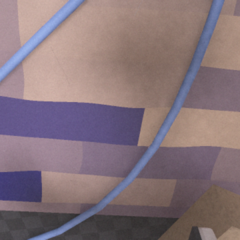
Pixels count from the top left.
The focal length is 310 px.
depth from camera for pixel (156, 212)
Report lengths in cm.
26 centimetres
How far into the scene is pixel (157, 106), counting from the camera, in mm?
201 millimetres
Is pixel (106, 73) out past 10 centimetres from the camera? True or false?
True
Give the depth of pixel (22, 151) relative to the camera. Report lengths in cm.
21 centimetres
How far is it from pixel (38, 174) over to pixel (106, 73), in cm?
10 centimetres
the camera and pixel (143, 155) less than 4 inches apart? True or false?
False
